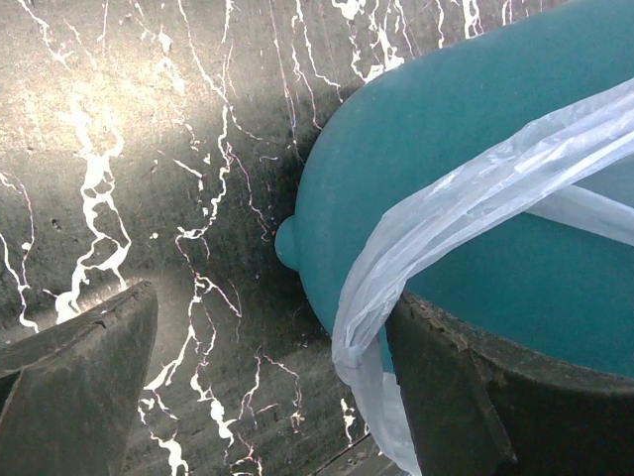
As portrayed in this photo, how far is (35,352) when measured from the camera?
8.0cm

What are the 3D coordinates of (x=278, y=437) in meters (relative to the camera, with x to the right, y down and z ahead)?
(-0.027, 0.139, 0.294)

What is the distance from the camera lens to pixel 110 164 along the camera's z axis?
207 mm

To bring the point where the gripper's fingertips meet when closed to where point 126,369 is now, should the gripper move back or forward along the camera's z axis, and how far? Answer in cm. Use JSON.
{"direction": "back", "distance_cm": 3.5}

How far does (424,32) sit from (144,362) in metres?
0.315

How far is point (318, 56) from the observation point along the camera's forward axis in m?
0.278

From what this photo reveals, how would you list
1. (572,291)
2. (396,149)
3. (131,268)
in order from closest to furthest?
(572,291) < (396,149) < (131,268)

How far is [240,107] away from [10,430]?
8.41 inches

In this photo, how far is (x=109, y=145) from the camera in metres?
0.206

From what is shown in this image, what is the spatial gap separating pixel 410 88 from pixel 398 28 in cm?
15.6

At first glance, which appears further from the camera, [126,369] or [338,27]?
[338,27]

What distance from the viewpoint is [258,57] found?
0.251m

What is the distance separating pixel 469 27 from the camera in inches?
14.42

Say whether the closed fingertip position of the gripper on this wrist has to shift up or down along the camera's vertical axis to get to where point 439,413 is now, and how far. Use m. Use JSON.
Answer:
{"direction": "down", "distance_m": 0.022}

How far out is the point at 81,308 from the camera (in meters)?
0.206

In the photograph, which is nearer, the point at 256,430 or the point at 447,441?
the point at 447,441

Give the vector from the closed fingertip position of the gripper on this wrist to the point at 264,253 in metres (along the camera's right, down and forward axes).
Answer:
(-0.017, -0.009, 0.121)

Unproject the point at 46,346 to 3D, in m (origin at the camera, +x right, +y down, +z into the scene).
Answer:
(-0.057, 0.023, 0.084)

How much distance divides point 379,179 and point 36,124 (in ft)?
0.516

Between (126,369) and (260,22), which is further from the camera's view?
(260,22)

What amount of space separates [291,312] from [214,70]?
0.158m

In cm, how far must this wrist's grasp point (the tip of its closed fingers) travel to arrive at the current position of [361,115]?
10.7

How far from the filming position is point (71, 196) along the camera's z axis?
0.647ft

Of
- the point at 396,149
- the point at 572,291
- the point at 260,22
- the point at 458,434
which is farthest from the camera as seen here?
the point at 260,22

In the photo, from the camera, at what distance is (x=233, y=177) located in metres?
0.250

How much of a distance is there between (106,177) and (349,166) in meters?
0.120

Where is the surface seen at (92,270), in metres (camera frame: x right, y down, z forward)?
(-0.114, 0.016, 0.207)
